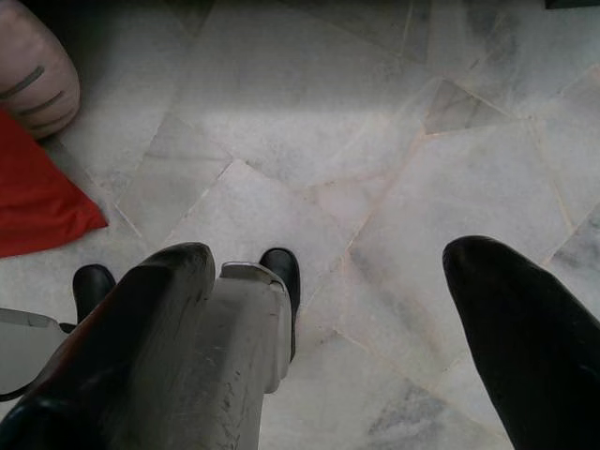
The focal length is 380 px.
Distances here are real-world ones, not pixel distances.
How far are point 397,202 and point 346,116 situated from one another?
16.5 centimetres

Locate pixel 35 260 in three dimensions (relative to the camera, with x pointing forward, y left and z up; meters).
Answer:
(0.638, 0.447, -0.070)

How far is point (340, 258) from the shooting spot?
0.622 meters

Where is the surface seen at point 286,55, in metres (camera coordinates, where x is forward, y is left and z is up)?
(0.631, 0.020, 0.274)

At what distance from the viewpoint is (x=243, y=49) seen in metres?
0.634

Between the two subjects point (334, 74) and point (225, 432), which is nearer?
point (225, 432)

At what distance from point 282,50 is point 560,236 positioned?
552 mm

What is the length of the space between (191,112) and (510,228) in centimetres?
56.3

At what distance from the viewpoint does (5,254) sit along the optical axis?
2.041ft

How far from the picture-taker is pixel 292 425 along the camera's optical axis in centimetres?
62.4

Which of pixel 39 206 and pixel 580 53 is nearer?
pixel 39 206

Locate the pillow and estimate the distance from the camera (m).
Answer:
[37,205], 0.539 m

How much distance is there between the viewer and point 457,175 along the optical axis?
24.33 inches

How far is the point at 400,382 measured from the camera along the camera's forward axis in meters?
0.618

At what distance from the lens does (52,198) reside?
1.825ft

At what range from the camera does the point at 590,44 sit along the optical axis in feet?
2.022

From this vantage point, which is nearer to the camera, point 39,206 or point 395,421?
point 39,206

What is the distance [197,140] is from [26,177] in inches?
9.72
